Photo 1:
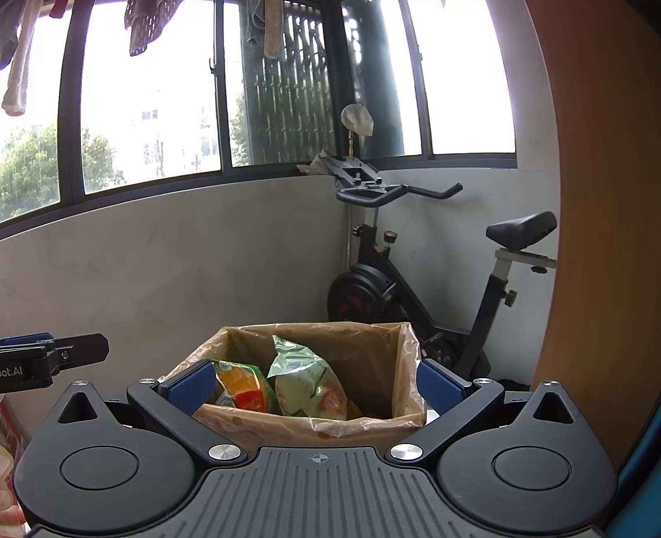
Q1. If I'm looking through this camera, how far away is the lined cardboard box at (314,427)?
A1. Approximately 27.1 cm

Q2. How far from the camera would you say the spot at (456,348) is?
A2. Approximately 108.8 cm

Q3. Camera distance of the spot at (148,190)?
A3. Approximately 119.7 cm

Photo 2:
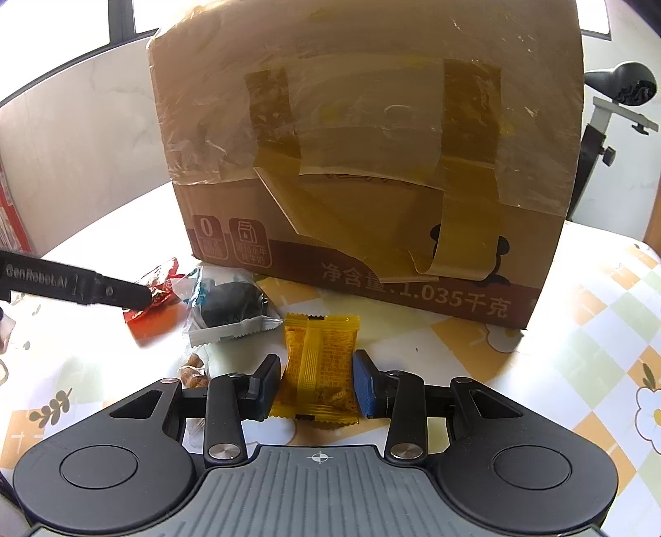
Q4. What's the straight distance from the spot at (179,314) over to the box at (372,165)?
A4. Approximately 18.1 cm

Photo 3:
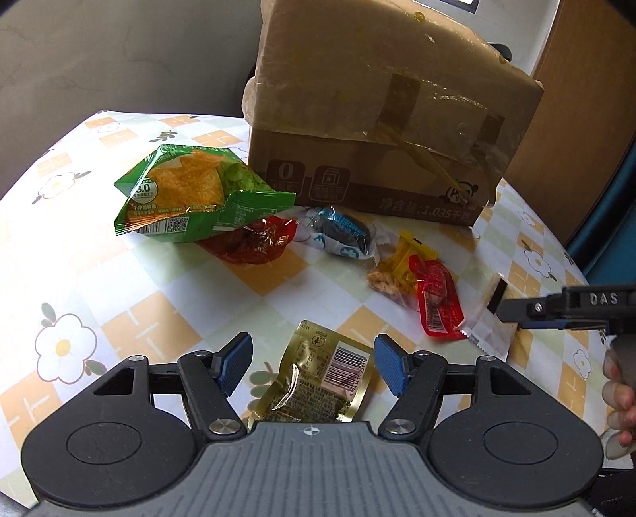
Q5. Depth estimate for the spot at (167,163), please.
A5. Approximately 18.0 cm

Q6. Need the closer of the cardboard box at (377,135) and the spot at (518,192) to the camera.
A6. The cardboard box at (377,135)

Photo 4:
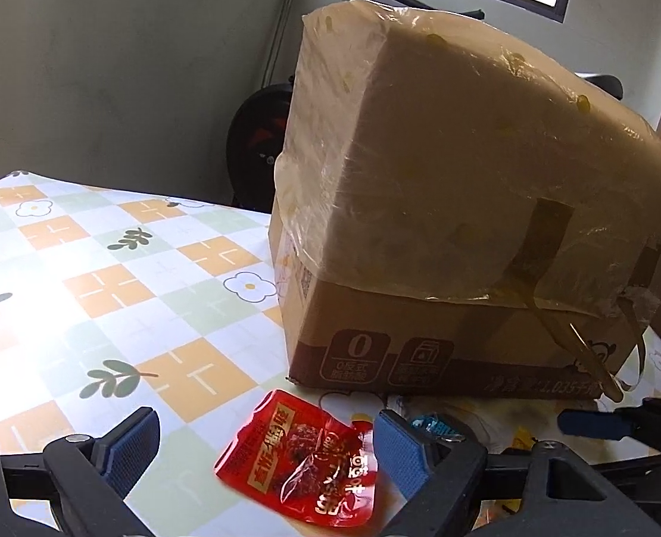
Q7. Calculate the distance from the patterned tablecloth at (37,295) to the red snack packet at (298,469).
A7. Approximately 23.4 cm

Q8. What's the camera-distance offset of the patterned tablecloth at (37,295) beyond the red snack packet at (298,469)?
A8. Approximately 6.5 cm

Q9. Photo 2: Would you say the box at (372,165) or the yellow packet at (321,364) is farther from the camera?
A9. The box

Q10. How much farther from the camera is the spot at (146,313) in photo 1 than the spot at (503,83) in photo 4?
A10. 98.7 cm

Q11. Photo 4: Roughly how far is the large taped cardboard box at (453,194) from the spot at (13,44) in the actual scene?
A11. Approximately 104.8 cm

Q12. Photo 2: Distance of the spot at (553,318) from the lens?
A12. Approximately 18.6 cm

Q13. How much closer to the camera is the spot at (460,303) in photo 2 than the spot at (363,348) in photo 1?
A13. 27.4 cm

